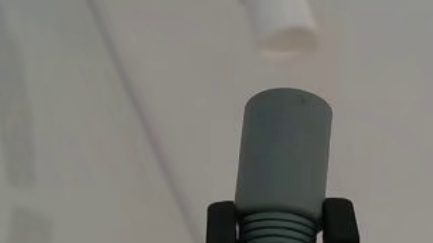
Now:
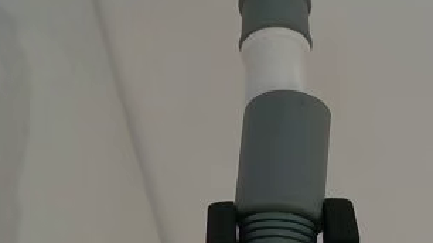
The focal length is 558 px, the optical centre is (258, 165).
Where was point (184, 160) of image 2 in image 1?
[195, 129]
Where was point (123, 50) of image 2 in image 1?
[118, 25]
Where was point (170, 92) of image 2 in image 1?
[171, 62]
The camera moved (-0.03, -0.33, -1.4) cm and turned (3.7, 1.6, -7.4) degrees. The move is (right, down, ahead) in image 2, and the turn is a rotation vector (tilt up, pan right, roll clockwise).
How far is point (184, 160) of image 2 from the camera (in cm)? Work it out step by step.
Match in image 1: (195, 129)
Lens distortion: small
With the camera's turn undone = (195, 129) rotated by (-3.7, -1.6, 7.4) degrees = (182, 156)
Shift in y = 156 - 160 = -4 px, too small to triangulate
Depth ≈ 61.5 cm
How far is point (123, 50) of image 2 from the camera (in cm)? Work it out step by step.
Match in image 1: (118, 25)
Lens distortion: small
With the camera's turn undone = (118, 25) rotated by (-3.7, -1.6, 7.4) degrees = (120, 44)
Shift in y = 44 - 50 = -6 px, too small to triangulate
Depth ≈ 68.5 cm
